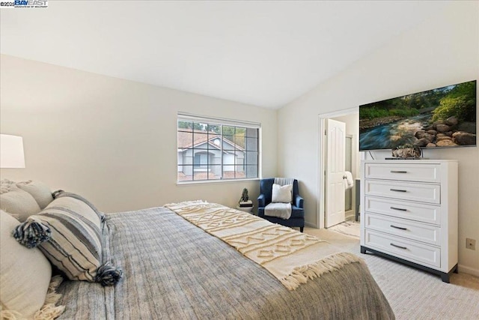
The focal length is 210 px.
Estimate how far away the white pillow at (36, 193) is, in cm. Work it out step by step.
Endpoints: (20, 182), (45, 207)
True size ≈ 23.4 cm
Size in the image = √((45 - 20)² + (207 - 182)²) = 35 px
Depth = focal length · true size / size in the image = 210 · 23.4 / 35 = 140.4 cm
